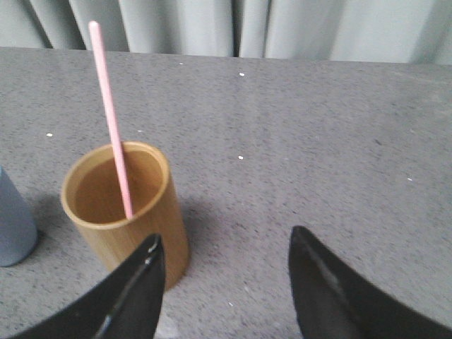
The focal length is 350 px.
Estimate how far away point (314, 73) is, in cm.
56.0
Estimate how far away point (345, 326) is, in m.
0.066
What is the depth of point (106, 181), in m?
0.302
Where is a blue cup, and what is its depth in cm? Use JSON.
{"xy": [18, 227], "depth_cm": 33.3}
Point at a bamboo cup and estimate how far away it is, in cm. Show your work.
Position in the image: (92, 201)
Endpoints: (80, 231), (179, 206)
Size in the image = √((179 − 80)² + (231 − 206)²) = 102 px
Physical size ≈ 7.7 cm
Distance from the camera = focal length × physical size ÷ size in the image = 350 × 7.7 ÷ 102 = 26.4 cm
